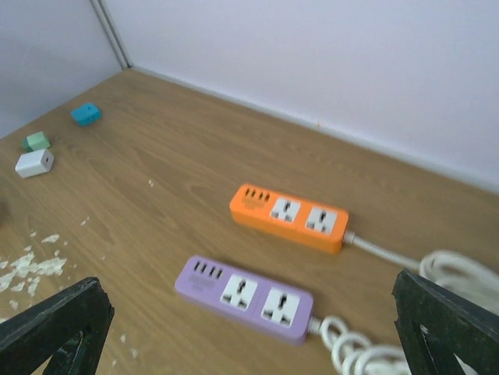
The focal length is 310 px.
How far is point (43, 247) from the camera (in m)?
0.470
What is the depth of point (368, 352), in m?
0.285
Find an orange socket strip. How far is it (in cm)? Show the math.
Position in the image: (309, 223)
Endpoints: (231, 202), (344, 233)
Size in the image = sqrt((344 - 231)^2 + (233 - 202)^2) = 117 px
Physical size: about 15.7 cm
Distance from the camera = focal length * physical size / size in the image = 310 * 15.7 / 117 = 41.6 cm
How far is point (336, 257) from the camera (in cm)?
38.5
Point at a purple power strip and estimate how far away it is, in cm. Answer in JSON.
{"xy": [276, 308], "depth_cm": 32.2}
